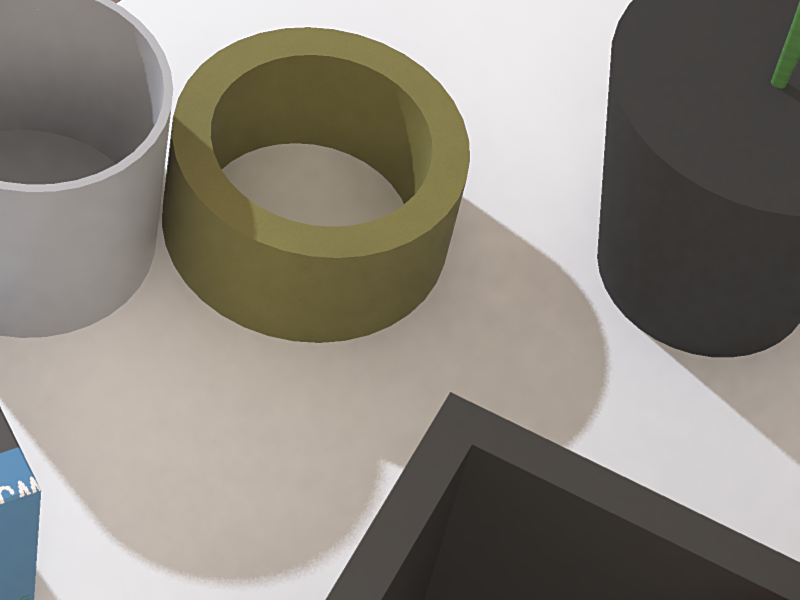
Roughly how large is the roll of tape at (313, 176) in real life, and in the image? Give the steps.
True span: about 11.2 cm
Edge pixels: (280, 337), (344, 31)
Span in the image = sqrt((344 - 280)^2 + (337 - 31)^2) = 313 px
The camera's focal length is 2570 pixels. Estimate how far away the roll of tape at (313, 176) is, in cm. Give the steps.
Depth = focal length * true span / span in the image = 2570 * 11.2 / 313 = 92.0 cm
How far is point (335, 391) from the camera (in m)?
0.870
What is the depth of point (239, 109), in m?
0.901
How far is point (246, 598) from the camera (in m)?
0.818
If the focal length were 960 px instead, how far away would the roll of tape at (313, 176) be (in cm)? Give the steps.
Depth = focal length * true span / span in the image = 960 * 11.2 / 313 = 34.4 cm
